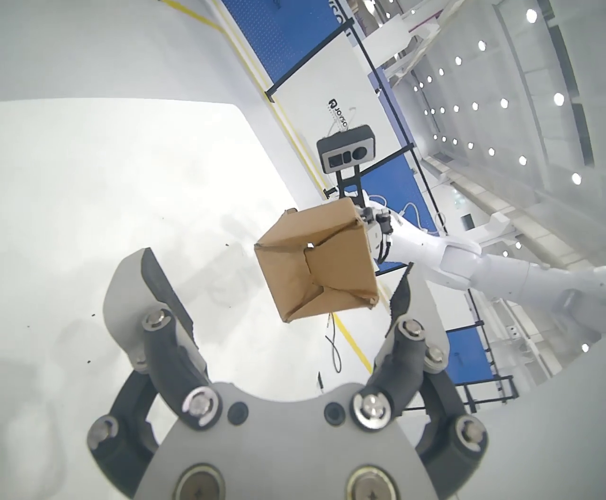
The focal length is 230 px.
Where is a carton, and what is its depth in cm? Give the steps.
Position in the image: (317, 263)
Edges: (263, 273), (370, 250)
Apparent size = √((370 - 263)² + (273 - 250)²) = 109 px
True size ≈ 8.7 cm
Distance from the camera = focal length · true size / apparent size = 230 · 8.7 / 109 = 18.4 cm
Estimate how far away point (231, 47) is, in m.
2.435
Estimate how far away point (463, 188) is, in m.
5.497
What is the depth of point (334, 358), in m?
1.721
